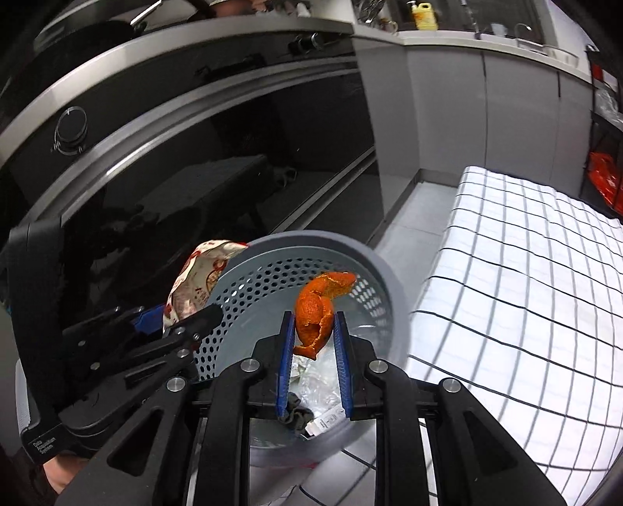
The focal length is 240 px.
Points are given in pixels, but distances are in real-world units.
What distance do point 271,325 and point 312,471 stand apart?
0.26 meters

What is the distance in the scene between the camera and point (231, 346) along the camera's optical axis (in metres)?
0.33

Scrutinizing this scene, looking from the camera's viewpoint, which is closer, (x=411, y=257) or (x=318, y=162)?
(x=318, y=162)

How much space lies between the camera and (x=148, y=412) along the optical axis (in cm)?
4.9

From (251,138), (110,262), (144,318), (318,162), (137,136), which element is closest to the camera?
(144,318)

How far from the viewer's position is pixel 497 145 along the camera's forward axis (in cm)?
71.6

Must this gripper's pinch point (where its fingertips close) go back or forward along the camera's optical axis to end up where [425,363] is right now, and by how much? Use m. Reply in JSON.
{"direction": "forward", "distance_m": 0.041}

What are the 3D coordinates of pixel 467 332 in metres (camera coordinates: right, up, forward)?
(0.138, -0.060, 0.176)

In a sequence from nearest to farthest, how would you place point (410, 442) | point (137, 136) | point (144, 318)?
point (410, 442) < point (144, 318) < point (137, 136)

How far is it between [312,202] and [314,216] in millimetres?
34

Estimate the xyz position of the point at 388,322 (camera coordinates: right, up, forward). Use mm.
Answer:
(63, -48, 188)

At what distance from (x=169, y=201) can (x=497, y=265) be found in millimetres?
423

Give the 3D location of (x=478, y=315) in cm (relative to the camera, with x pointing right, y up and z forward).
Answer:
(15.6, -4.7, 18.3)

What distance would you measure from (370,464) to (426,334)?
11.9 cm

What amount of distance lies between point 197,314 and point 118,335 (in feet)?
0.24

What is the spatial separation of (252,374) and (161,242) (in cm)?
30.0

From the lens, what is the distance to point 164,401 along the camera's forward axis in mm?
55

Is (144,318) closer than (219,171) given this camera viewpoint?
Yes

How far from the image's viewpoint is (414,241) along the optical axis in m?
0.86

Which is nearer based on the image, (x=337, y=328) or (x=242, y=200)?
(x=337, y=328)

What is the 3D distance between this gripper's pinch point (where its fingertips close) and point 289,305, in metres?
0.24

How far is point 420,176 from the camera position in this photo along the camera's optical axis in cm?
110.9

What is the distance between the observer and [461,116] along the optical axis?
2.449ft

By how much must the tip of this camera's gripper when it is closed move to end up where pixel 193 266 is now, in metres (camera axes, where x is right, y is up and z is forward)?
(-0.096, 0.035, 0.045)

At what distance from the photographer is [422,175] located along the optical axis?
1101 mm

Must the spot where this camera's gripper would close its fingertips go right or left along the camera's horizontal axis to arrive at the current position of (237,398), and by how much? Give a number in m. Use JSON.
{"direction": "left", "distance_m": 0.024}

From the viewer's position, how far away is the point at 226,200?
355mm
